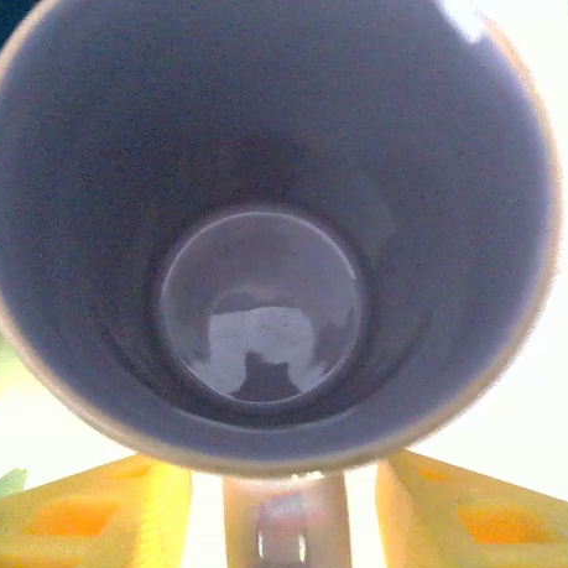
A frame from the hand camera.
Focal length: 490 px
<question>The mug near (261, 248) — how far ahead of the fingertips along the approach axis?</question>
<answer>approximately 6.8 cm</answer>
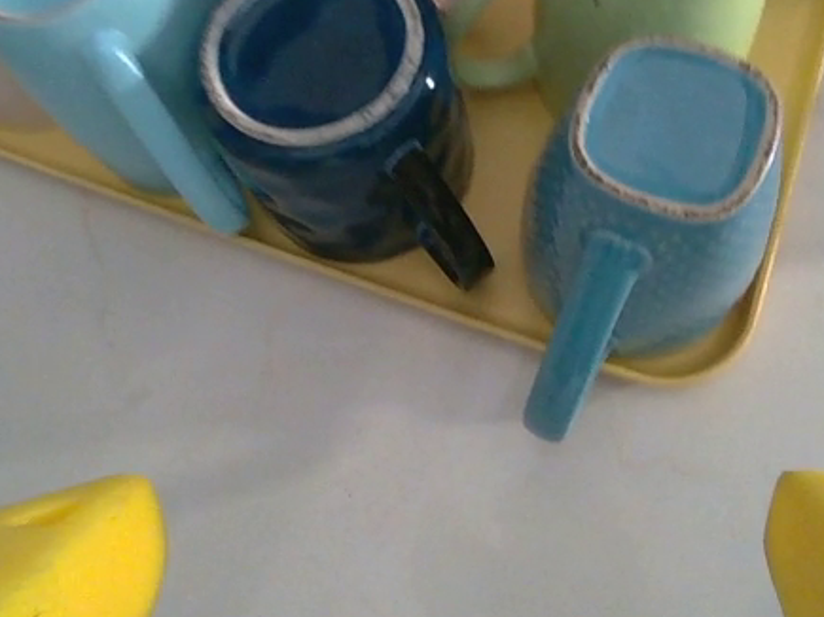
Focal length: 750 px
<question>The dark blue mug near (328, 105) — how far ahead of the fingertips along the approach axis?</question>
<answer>approximately 14.9 cm</answer>
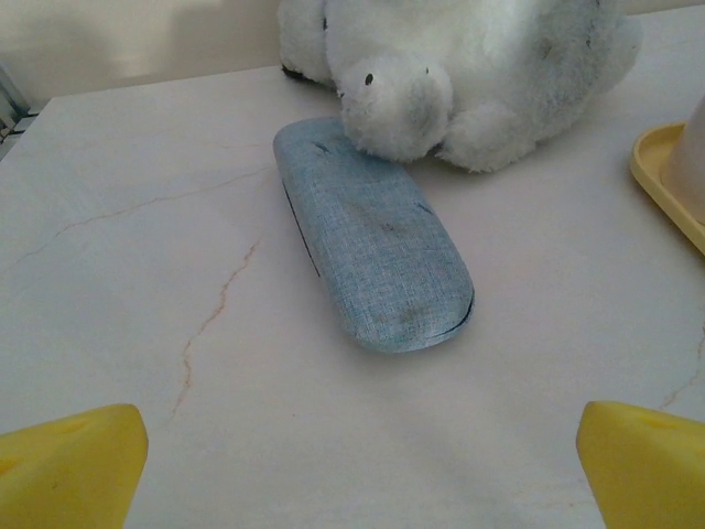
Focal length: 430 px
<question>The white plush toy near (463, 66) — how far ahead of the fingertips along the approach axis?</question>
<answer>approximately 16.4 cm</answer>
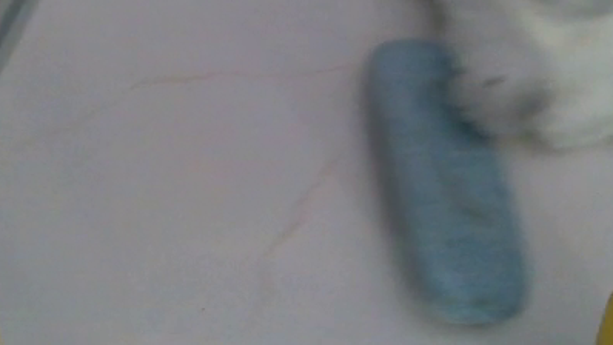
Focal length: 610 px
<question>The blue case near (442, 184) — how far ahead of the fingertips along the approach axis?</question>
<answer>approximately 17.5 cm</answer>
